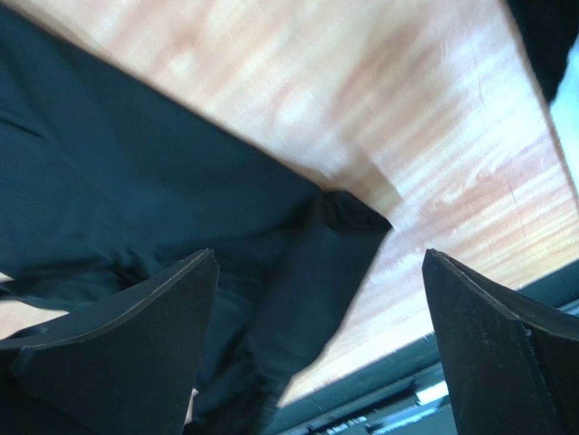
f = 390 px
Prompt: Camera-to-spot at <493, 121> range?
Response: About 7.9 in.

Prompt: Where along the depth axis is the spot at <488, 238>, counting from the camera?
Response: About 8.9 in.

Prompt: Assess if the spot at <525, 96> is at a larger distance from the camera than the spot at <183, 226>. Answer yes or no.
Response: No.

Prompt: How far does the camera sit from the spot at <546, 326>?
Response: About 2.8 in.

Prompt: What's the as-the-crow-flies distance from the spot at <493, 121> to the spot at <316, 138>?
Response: About 4.0 in.

